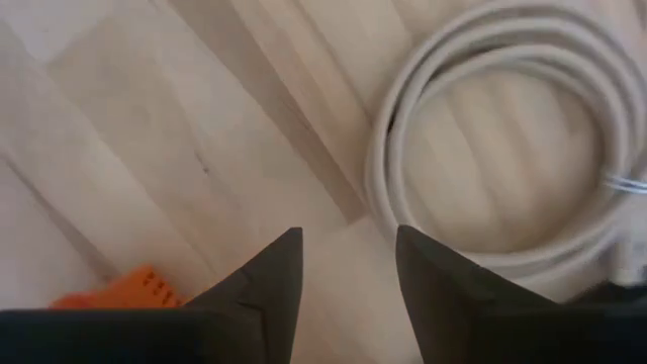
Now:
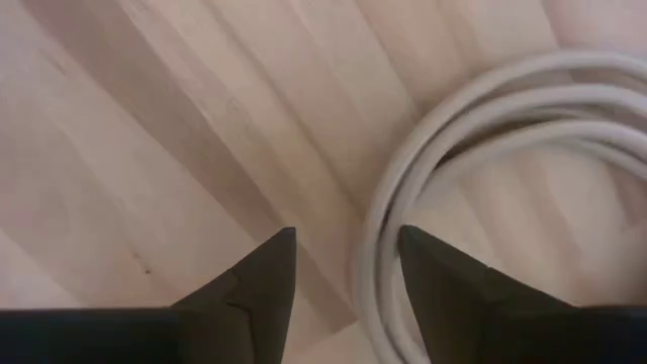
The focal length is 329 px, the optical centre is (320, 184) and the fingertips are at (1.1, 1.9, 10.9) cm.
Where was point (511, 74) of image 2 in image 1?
[479, 11]
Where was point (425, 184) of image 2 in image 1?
[420, 92]
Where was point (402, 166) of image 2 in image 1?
[403, 80]
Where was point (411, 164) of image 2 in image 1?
[410, 74]
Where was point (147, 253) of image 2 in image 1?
[205, 152]
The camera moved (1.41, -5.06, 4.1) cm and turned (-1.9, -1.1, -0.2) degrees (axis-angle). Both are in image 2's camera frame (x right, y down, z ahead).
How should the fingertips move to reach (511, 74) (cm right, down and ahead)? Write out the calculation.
Same point in image 1: (479, 11)
Lens distortion: small
Without the rotation = (479, 11) rotated by (1.9, 1.1, 0.2) degrees = (491, -4)
Parallax in y = -4 − 74 = -78 px
Pixels from centre = -4 − 184 = -188 px
Depth = (focal length × move down − pixels from centre × move ahead) ÷ parallax = (329 × (-5.06) − (-188) × 4.1) ÷ (-78) = (-1664.74 − (-770.8)) ÷ (-78) = -893.94 ÷ (-78) = 11.5 cm
Right of the camera = (x − centre x) × depth ÷ focal length = (511 − 320) × 11.5 ÷ 329 = 6.7 cm
Down from the camera = (y − centre y) × depth ÷ focal length = (74 − 184) × 11.5 ÷ 329 = -3.8 cm
From the fingertips = (right, down, depth) − fingertips = (6.7, -3.8, 11.5) − (1.1, 1.9, 10.9) = (5.6, -5.7, 0.6) cm
If I closed now, would that point be between the fingertips? no
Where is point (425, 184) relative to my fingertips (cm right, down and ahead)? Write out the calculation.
Same point in image 1: (420, 92)
Lens distortion: small
Without the rotation = (420, 92) rotated by (1.9, 1.1, 0.2) degrees = (428, 80)
Parallax in y = 80 − 184 = -104 px
Pixels from centre = 80 − 184 = -104 px
Depth = (focal length × move down − pixels from centre × move ahead) ÷ parallax = (329 × (-5.06) − (-104) × 4.1) ÷ (-104) = (-1664.74 − (-426.4)) ÷ (-104) = -1238.34 ÷ (-104) = 11.9 cm
Right of the camera = (x − centre x) × depth ÷ focal length = (425 − 320) × 11.9 ÷ 329 = 3.8 cm
Down from the camera = (y − centre y) × depth ÷ focal length = (184 − 184) × 11.9 ÷ 329 = 0.0 cm
From the fingertips = (right, down, depth) − fingertips = (3.8, 0.0, 11.9) − (1.1, 1.9, 10.9) = (2.7, -1.9, 1.0) cm
If I closed now, would that point be between the fingertips? maybe
